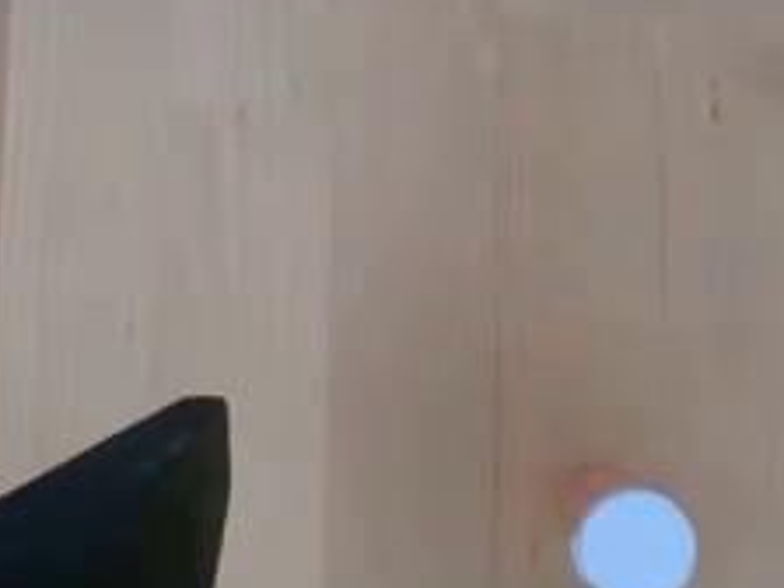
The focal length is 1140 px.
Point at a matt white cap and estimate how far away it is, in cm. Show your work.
Position in the image: (635, 547)
Endpoints: (572, 549), (694, 549)
Span in the image = 694 − 572 = 122 px
Actual span ≈ 2.7 cm
Distance = focal length × actual span ÷ span in the image = 1140 × 2.7 ÷ 122 = 25.2 cm
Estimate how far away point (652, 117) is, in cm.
32.1
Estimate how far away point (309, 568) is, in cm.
31.6
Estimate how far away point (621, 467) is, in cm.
31.7
